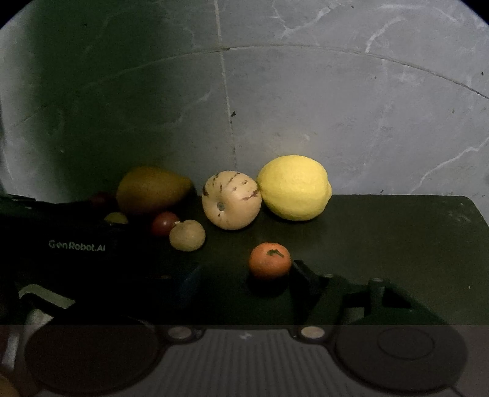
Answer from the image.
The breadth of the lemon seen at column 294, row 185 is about 0.051 m.
